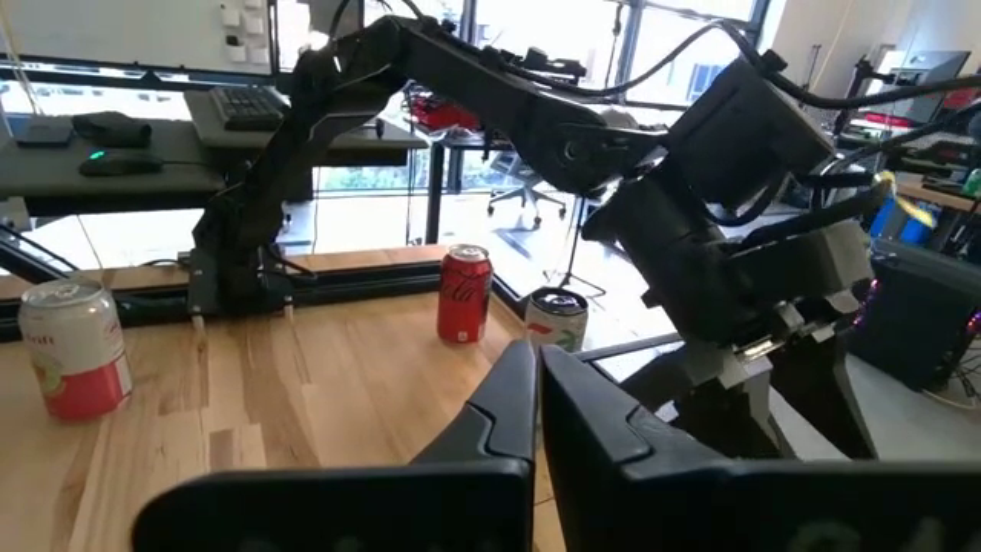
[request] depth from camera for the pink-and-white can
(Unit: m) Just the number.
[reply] 0.418
